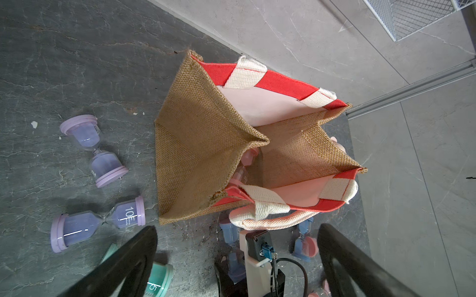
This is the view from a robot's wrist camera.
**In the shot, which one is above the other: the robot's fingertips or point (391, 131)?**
Point (391, 131).

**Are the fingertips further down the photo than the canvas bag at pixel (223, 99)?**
Yes.

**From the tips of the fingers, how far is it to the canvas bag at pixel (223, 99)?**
10.7 centimetres.

